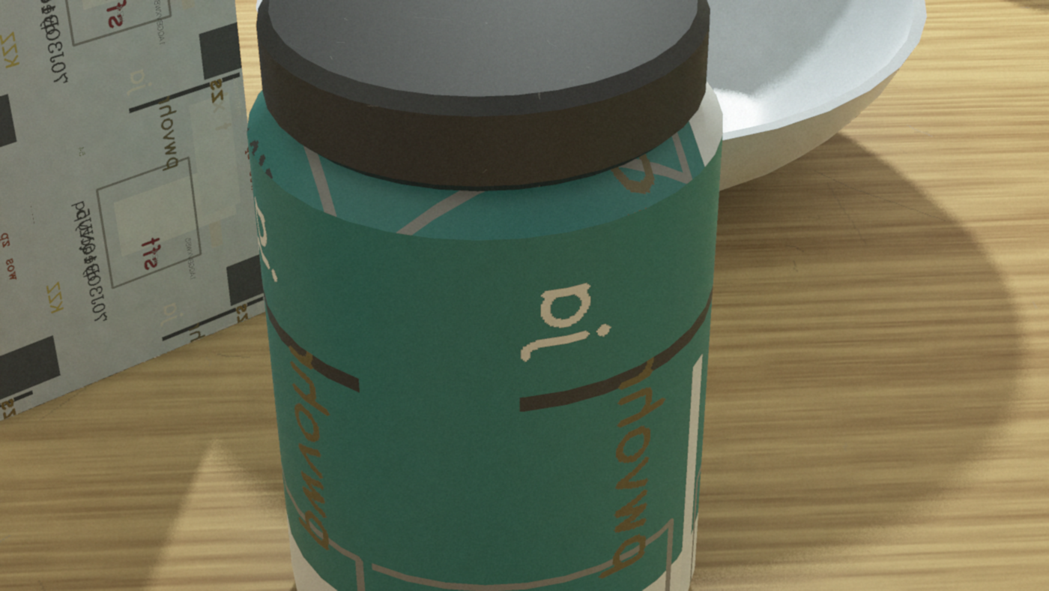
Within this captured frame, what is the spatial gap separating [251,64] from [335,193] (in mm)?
261

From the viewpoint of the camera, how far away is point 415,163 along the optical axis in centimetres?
24.8

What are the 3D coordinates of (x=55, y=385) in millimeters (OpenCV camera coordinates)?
(-99, 19, 376)

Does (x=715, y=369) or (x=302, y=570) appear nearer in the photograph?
(x=302, y=570)

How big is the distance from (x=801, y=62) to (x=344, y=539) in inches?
9.31

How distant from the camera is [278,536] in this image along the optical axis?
343 mm

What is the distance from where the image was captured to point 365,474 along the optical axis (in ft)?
0.922

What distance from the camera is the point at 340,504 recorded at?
0.948 feet

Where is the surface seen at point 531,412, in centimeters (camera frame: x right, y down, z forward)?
(0.1, 1.8, 26.8)

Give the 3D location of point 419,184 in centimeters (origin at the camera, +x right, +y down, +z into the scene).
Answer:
(-1.5, -1.6, 25.1)

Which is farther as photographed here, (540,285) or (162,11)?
(162,11)

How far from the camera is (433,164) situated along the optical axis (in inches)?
9.75

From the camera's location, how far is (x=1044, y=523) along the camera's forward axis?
34.5 cm

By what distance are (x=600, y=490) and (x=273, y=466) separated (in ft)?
0.328

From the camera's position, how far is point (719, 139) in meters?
0.274

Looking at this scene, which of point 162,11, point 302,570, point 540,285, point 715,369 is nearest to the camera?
point 540,285

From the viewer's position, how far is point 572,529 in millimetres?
284

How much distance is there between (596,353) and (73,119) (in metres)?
0.137

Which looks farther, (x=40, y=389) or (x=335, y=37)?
(x=40, y=389)

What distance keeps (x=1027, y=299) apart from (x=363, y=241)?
0.206 metres

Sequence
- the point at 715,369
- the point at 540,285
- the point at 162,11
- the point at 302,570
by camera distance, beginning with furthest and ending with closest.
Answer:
the point at 715,369 > the point at 162,11 > the point at 302,570 > the point at 540,285

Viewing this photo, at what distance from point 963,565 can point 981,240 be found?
0.384 feet

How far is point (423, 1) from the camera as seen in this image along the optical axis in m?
0.269
